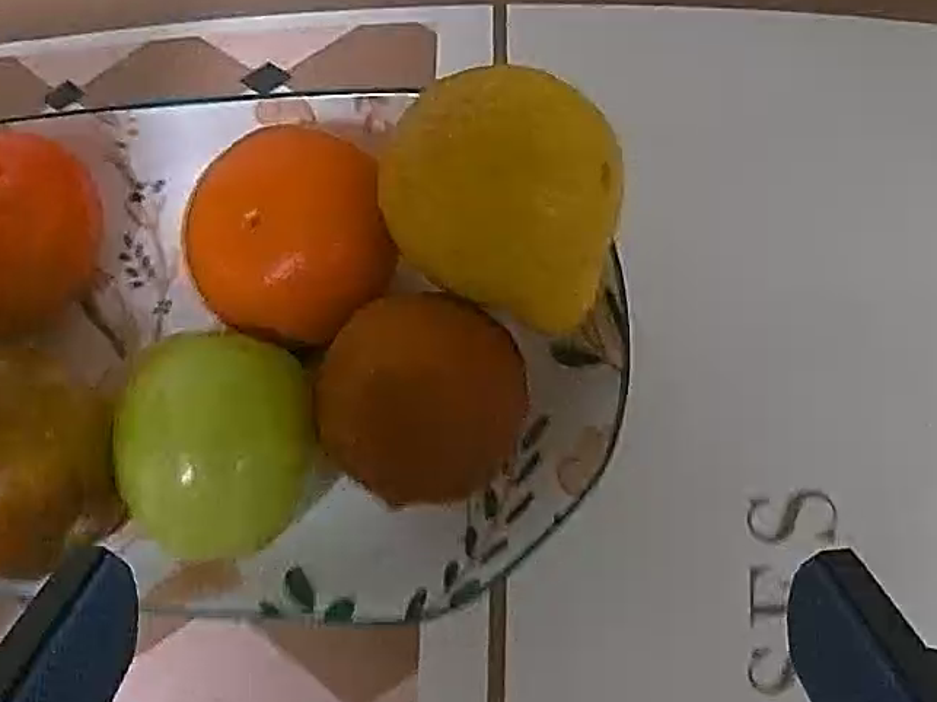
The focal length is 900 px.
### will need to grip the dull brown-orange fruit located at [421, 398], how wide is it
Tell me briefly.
2.1 inches

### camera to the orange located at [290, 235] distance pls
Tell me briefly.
Its depth is about 9.0 inches.

